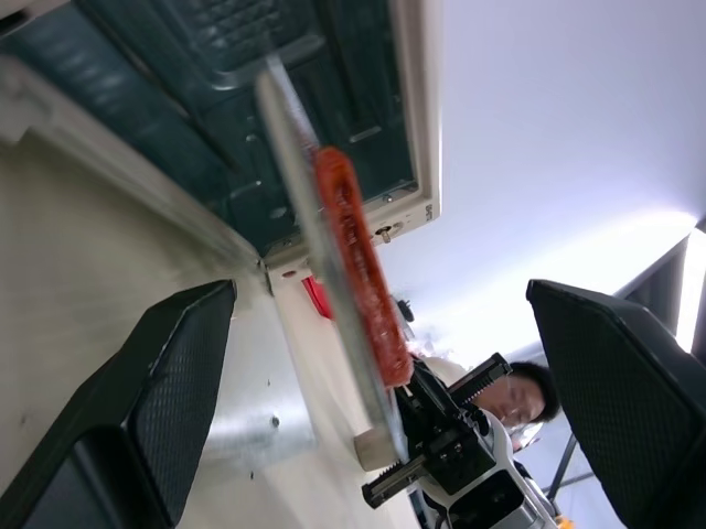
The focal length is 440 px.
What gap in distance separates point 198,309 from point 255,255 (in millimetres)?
294

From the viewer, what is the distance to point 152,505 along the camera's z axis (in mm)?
63

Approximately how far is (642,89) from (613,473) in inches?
38.63

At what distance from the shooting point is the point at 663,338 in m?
0.067

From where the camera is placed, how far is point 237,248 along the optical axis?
0.341 m

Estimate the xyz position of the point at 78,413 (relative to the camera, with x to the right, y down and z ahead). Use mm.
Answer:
(-37, 20, 57)

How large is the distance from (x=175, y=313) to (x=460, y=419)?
0.220 meters

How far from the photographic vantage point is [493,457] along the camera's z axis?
24.8 centimetres

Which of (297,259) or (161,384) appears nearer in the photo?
(161,384)

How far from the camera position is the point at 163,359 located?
0.065m

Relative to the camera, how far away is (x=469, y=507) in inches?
9.40

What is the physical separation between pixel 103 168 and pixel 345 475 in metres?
0.349

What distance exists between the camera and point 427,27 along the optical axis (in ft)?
0.753

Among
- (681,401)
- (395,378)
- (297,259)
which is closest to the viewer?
(681,401)

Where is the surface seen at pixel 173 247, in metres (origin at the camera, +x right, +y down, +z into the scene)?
(-0.111, -0.012, 0.269)

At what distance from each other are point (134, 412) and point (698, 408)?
7.5 centimetres

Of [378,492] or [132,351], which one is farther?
[378,492]

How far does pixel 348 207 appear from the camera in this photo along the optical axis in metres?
0.178

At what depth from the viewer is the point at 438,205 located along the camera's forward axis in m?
0.377

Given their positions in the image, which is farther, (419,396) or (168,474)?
(419,396)

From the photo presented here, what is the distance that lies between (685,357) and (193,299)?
8.2 centimetres

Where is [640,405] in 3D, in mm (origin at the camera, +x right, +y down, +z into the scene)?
(43, 21, 64)

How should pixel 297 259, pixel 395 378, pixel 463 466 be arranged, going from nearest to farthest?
pixel 395 378
pixel 463 466
pixel 297 259
